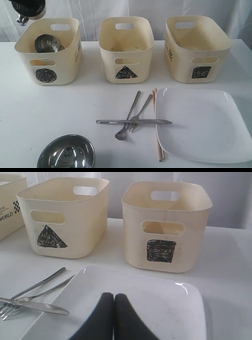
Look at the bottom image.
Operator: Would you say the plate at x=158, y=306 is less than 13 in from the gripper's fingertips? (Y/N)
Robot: Y.
